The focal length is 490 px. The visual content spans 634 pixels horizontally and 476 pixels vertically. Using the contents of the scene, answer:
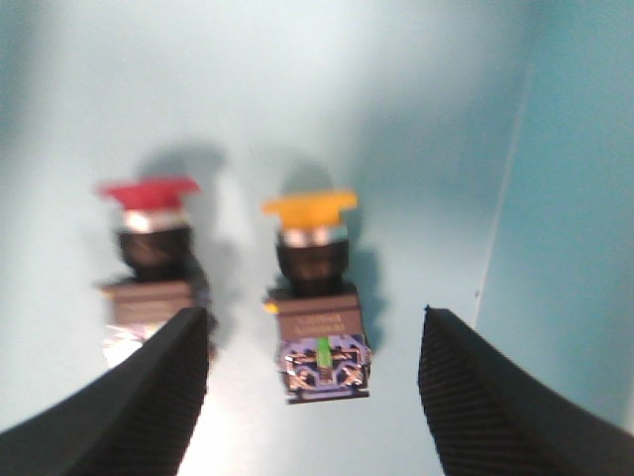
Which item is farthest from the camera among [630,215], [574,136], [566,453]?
[574,136]

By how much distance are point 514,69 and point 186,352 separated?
20.3cm

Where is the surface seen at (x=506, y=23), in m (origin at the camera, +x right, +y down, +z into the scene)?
(0.089, -0.093, 0.227)

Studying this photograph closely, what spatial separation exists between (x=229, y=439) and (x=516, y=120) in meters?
0.20

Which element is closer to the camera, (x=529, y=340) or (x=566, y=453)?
(x=566, y=453)

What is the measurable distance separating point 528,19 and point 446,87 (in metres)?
0.05

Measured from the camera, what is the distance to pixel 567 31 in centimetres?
19.0

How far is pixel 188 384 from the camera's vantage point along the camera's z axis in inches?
3.63

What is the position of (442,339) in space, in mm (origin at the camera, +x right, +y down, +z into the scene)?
(25, 22, 97)

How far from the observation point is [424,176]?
23.0 cm

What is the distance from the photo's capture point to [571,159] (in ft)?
0.56

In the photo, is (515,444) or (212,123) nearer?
(515,444)

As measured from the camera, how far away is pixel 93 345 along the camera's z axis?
8.94 inches

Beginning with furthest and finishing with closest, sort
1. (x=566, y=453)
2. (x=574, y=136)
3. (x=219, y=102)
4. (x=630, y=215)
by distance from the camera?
(x=219, y=102) > (x=574, y=136) > (x=630, y=215) > (x=566, y=453)

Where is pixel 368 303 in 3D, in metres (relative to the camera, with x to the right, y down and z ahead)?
(0.026, 0.037, 0.232)

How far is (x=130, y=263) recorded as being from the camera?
0.19 metres

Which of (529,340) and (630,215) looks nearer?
(630,215)

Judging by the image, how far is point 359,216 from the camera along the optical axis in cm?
23.1

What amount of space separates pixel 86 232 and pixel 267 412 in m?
0.12

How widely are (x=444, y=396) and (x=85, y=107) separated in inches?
8.00

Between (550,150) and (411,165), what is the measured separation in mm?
61

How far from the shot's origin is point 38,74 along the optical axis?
0.22 m

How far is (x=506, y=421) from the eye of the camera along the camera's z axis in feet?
0.23
